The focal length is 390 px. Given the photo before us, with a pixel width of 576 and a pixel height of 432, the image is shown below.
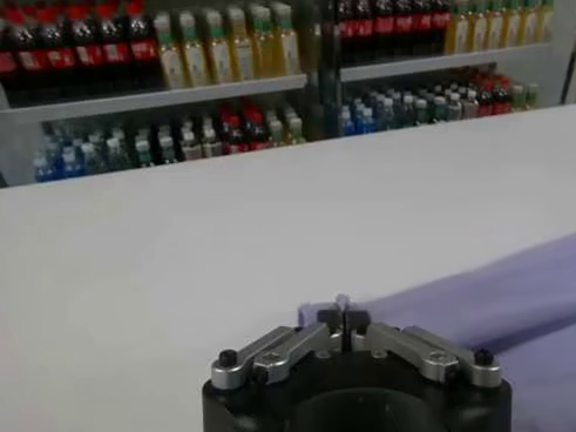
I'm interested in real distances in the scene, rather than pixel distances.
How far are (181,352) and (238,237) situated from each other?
13.0 cm

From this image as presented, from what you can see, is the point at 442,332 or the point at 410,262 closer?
the point at 442,332

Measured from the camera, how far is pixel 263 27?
120.0 centimetres

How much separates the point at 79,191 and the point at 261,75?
90.4cm

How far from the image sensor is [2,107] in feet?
3.756

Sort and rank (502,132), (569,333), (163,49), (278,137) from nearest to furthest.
(569,333) < (502,132) < (163,49) < (278,137)

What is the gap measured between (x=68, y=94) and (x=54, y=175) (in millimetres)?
254

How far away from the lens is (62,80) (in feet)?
3.764

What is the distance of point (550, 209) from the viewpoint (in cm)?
35.9

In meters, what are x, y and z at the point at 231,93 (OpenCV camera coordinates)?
(-0.174, -0.383, 1.233)

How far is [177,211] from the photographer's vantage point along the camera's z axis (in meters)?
0.414

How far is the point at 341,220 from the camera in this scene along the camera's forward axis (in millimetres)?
377

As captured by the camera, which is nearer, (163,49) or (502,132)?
(502,132)

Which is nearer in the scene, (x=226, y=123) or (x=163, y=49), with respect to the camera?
(x=163, y=49)

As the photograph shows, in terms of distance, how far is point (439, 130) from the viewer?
53.6cm

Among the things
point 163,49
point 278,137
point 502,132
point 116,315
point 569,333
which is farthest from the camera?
point 278,137

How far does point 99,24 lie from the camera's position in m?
1.107

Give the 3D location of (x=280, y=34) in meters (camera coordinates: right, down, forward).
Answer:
(-0.020, -0.561, 1.209)

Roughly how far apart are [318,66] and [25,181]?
3.131 feet

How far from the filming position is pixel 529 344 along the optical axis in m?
0.238

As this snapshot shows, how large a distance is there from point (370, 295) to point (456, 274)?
7.4 cm

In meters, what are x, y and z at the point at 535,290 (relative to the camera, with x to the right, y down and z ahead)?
(0.185, 0.056, 0.273)

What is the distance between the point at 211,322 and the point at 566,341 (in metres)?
0.240
